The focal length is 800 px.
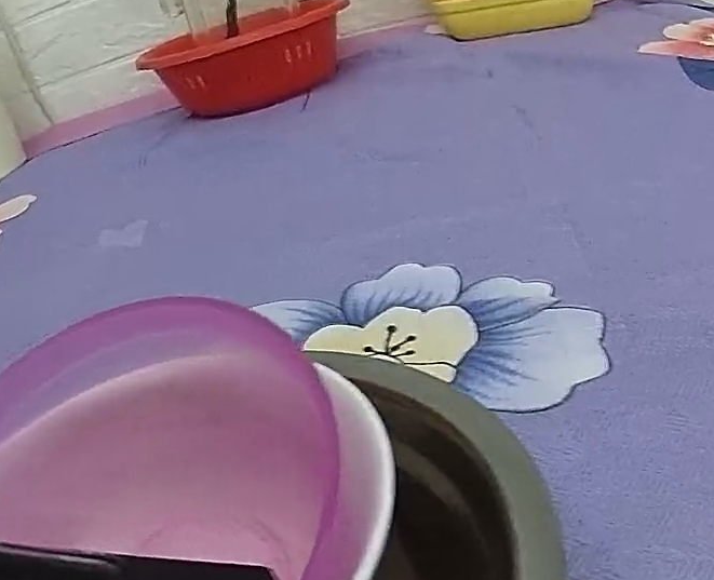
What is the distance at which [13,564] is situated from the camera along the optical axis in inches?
2.81

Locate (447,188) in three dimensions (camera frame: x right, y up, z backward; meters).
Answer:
(0.043, 0.048, -0.377)

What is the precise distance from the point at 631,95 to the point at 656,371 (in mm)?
264

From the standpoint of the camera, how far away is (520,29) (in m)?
0.66

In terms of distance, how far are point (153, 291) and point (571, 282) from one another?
184 mm

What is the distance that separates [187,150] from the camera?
0.57 m

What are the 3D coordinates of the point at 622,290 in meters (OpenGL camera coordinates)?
(0.089, 0.002, -0.262)

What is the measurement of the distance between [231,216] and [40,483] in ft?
0.92

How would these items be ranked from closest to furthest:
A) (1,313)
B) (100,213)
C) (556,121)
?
(1,313) → (556,121) → (100,213)

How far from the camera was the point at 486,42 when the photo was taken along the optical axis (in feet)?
2.10

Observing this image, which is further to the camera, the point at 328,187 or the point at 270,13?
the point at 270,13

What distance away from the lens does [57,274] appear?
1.350 feet

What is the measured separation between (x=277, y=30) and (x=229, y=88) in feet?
0.20

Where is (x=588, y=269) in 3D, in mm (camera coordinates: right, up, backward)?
(82, 9, -279)

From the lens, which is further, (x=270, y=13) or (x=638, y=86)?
(x=270, y=13)

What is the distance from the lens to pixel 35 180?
0.64 meters

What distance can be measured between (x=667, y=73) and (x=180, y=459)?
0.41m

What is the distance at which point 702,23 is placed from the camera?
22.60 inches

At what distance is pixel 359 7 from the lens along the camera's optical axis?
75.6 cm

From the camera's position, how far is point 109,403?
15.2 cm

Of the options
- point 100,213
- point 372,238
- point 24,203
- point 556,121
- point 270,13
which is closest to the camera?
point 372,238

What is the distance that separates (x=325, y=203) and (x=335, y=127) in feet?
0.43

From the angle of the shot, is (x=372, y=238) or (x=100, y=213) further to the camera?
(x=100, y=213)
